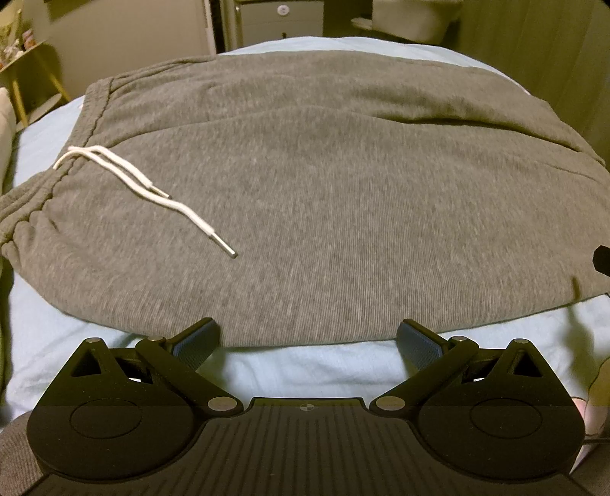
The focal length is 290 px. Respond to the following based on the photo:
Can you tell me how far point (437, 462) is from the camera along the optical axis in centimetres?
4.0

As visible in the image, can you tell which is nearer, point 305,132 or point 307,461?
point 307,461

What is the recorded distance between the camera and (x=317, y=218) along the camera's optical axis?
0.190 metres

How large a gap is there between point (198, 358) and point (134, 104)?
0.295 m

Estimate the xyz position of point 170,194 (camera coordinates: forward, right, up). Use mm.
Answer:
(196, -105, 46)

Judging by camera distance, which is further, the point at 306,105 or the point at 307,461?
the point at 306,105

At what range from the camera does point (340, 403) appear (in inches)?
2.45

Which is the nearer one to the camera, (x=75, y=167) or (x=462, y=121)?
(x=75, y=167)

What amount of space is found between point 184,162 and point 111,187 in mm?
69

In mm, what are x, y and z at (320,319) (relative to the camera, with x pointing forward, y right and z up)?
(153, 6, -35)

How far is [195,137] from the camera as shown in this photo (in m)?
0.221

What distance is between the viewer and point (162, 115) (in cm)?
22.9

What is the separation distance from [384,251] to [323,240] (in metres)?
0.039

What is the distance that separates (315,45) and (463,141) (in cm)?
36.0

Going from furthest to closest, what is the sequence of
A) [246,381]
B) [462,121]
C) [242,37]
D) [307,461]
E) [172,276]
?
1. [242,37]
2. [462,121]
3. [172,276]
4. [246,381]
5. [307,461]

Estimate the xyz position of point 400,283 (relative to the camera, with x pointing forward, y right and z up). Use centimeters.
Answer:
(16.6, 5.4, -1.7)

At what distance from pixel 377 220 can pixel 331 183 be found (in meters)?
0.044

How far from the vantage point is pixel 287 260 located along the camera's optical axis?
172 millimetres

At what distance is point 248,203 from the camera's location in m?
0.194

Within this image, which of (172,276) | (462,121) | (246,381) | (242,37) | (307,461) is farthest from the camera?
(242,37)

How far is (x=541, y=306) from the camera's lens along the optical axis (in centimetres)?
15.7

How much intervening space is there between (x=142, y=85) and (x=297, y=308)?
0.358 m

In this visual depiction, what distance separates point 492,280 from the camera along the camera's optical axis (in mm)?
167
